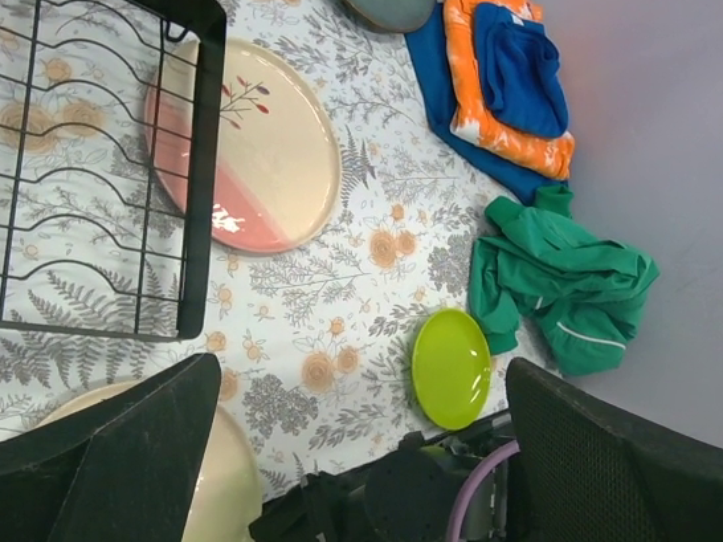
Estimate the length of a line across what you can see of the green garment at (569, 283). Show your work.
Real span ≈ 25.9 cm
Endpoints: (473, 251), (642, 308)
Apparent span = √((642 − 473)² + (308 − 251)²) = 178 px
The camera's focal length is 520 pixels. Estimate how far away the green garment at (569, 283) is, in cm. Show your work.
Distance from the camera = focal length × real span ÷ apparent span = 520 × 25.9 ÷ 178 = 75.7 cm
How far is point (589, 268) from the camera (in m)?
0.653
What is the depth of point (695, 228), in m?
0.741
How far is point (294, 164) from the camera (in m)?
0.537
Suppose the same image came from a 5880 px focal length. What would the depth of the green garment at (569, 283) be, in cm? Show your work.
Distance from the camera = focal length × real span ÷ apparent span = 5880 × 25.9 ÷ 178 = 855.6 cm
